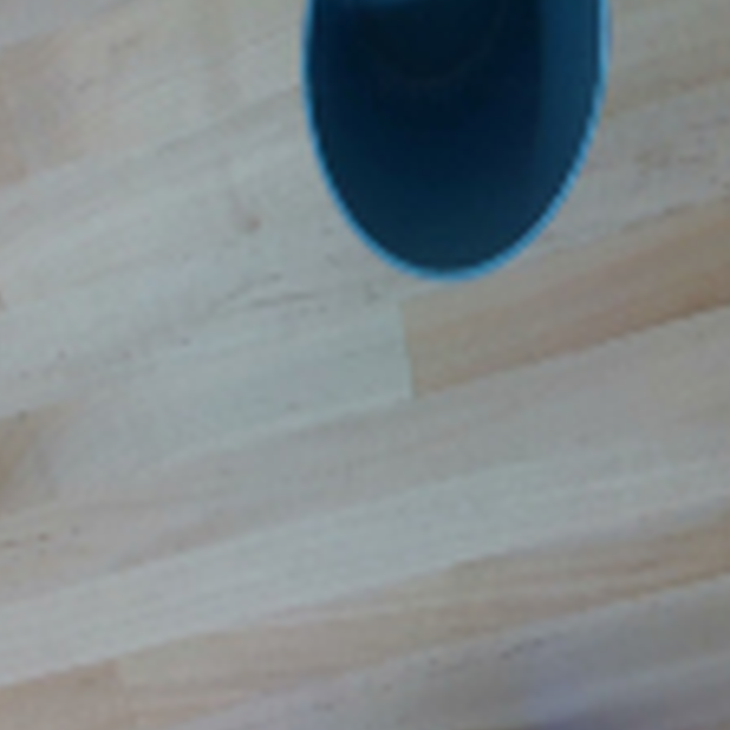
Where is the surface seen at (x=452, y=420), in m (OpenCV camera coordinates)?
(0.038, 0.018, 0.346)

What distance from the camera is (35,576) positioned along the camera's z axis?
0.371 meters

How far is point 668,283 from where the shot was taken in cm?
33.1

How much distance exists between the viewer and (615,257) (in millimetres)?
327

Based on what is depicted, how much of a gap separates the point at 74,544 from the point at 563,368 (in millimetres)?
224

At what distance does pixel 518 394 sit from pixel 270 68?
0.472ft

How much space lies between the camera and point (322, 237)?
314 millimetres

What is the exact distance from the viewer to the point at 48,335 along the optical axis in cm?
32.9

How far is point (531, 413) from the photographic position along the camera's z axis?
0.348 metres

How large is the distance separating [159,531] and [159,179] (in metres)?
0.123

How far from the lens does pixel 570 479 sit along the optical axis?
361 mm

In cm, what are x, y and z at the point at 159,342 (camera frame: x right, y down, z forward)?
(-8.4, -0.7, 33.0)

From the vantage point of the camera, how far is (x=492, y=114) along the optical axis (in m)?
0.276

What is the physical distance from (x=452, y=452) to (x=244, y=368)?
0.095 meters

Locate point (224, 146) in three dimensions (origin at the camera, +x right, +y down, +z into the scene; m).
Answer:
(-0.052, -0.061, 0.302)

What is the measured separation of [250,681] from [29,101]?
22.1 centimetres

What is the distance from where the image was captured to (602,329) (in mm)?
337

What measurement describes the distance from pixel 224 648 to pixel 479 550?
12.6 centimetres
